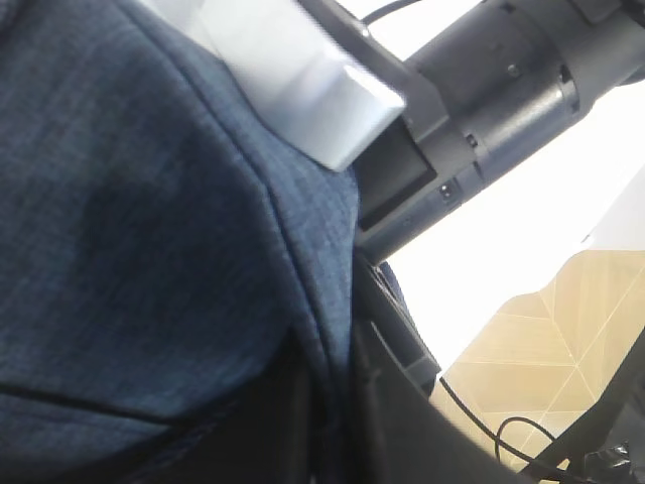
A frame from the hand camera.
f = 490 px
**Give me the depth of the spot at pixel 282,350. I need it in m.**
0.10 m

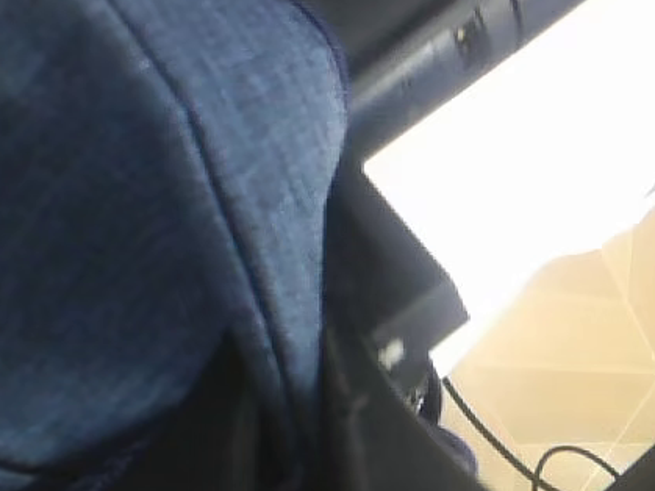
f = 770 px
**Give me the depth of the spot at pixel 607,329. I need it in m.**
1.67 m

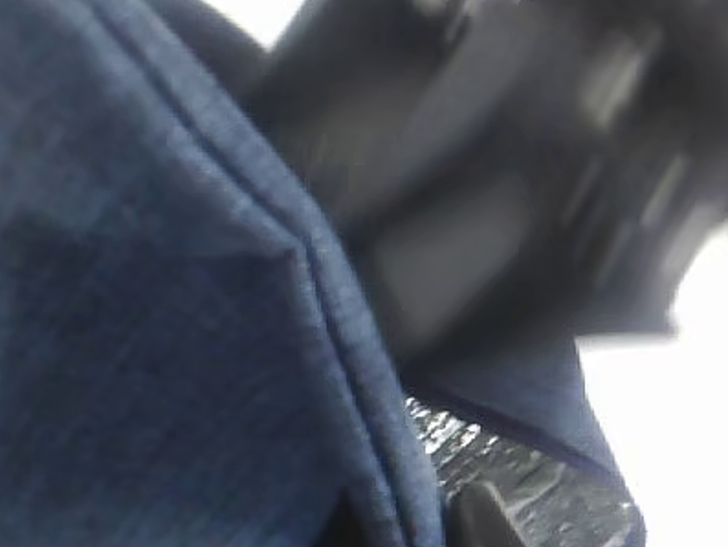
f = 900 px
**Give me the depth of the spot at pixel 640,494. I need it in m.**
0.36 m

